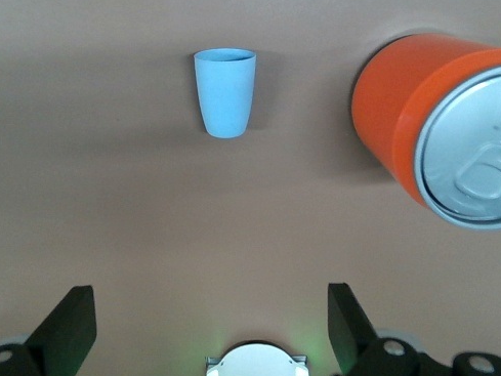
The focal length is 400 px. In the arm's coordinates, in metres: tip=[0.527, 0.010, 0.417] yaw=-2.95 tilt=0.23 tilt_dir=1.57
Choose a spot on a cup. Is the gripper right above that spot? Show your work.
Cup: at (225, 72)
Spot straight below the gripper: (238, 101)
Gap right in the picture ≈ -0.015 m
Gap up in the picture ≈ 0.038 m
Picture right, in the arm's axes = (cos(yaw), sin(yaw)) = (cos(-2.95), sin(-2.95)) = (-0.982, -0.190)
Picture up, in the arm's axes = (-sin(yaw), cos(yaw)) = (0.190, -0.982)
Move = gap right · picture right + gap up · picture up = -0.015 · (-0.982, -0.190) + 0.038 · (0.190, -0.982) = (0.022, -0.034) m
Target = tip + move = (0.527, 0.010) + (0.022, -0.034) = (0.549, -0.024) m
Length of the move = √(0.022² + (-0.034)²) = 0.040 m
Lined up (within 0.02 m)? 0.040 ≥ 0.02, so no
